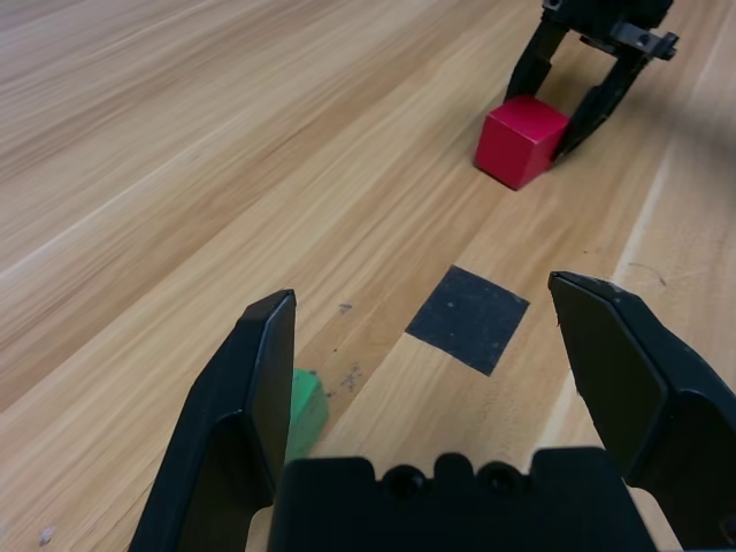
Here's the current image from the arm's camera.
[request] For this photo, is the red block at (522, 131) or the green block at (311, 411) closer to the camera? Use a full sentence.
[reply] Between the green block at (311, 411) and the red block at (522, 131), the nearer to the camera turns out to be the green block.
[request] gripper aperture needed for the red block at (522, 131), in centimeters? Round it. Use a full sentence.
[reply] In reality, the red block at (522, 131) is 5 cm wide.
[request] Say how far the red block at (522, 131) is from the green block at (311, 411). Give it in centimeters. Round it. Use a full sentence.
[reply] A straight line from the red block at (522, 131) to the green block at (311, 411) would be 21 cm long.
